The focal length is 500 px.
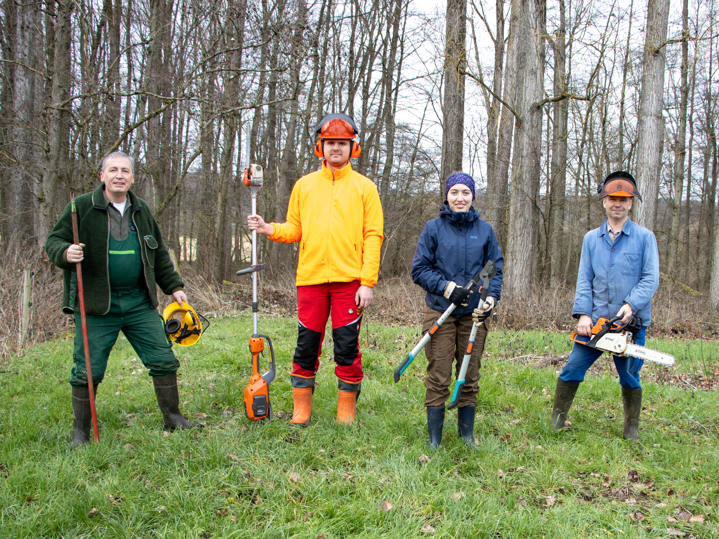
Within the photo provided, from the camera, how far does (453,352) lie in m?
3.84

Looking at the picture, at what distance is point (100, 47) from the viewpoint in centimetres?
1376

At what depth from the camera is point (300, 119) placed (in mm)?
18711

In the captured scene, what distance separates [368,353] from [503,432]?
2.82 m

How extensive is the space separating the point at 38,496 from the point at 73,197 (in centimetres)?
778

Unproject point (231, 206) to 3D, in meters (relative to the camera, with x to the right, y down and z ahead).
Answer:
(-5.35, -2.64, 20.97)

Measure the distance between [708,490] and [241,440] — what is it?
3264 millimetres

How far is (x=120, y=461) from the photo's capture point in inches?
136

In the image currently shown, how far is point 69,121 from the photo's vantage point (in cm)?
943

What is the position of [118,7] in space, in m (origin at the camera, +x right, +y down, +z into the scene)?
(-6.62, -7.21, 13.88)

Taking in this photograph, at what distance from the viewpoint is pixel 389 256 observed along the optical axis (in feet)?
66.0

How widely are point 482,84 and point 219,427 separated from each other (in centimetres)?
910

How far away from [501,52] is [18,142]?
12326 mm

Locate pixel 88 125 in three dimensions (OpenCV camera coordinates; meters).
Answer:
(-5.27, -2.80, 9.83)

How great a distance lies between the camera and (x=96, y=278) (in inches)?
149

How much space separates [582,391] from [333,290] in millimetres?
3121

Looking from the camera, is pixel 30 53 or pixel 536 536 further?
pixel 30 53

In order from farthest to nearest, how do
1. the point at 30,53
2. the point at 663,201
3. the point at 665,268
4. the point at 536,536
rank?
the point at 663,201 → the point at 665,268 → the point at 30,53 → the point at 536,536

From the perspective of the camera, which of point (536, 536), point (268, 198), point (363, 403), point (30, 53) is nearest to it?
point (536, 536)

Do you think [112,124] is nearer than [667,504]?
No

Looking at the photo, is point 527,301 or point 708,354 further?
point 527,301

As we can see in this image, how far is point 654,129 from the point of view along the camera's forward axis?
1051 centimetres

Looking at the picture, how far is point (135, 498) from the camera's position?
2.93 m
